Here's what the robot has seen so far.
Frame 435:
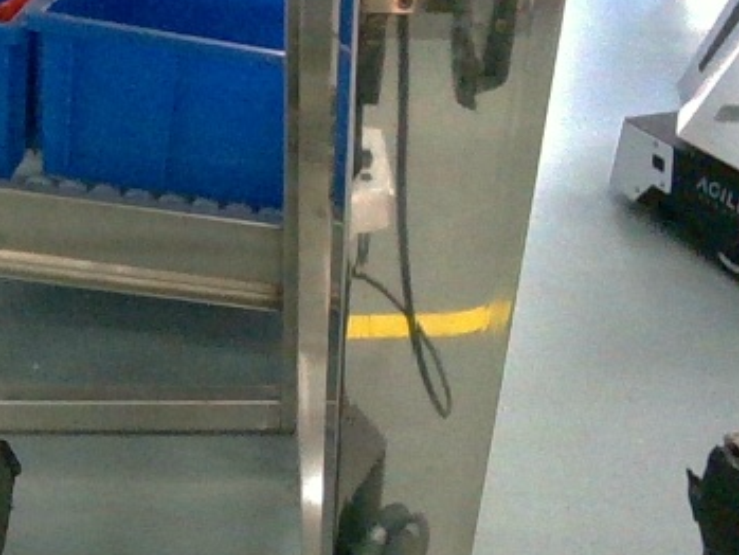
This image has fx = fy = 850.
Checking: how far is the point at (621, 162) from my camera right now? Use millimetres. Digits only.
1600
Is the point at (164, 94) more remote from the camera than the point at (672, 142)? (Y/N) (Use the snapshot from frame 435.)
N.
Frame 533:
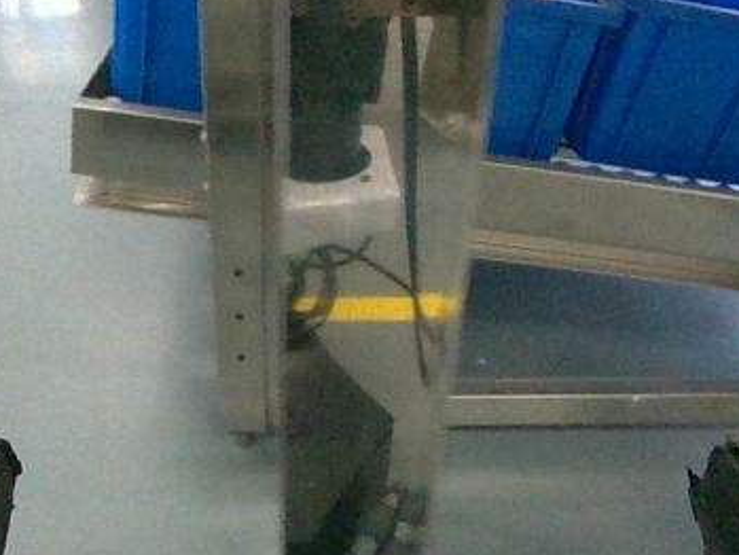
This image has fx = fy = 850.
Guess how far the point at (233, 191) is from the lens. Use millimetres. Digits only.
746
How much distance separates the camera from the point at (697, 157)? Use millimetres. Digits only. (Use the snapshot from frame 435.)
1426
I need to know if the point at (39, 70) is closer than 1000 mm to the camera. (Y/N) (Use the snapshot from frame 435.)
Y.
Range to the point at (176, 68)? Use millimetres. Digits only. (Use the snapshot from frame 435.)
812
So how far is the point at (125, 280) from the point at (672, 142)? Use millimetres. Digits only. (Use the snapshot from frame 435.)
991
